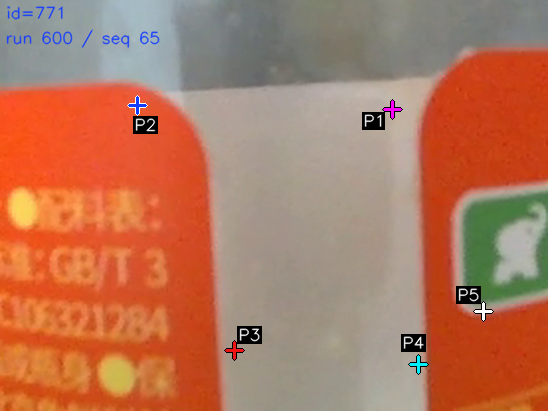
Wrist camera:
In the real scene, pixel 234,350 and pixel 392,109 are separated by 1.7 cm, point to point.
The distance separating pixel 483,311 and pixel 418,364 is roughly 0.5 cm.
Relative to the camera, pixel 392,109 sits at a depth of 4.5 cm.
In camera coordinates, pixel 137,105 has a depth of 4.6 cm.
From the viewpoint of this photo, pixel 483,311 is 4.7 cm away.
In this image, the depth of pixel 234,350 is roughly 4.7 cm.
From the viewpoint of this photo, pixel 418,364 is 4.7 cm away.
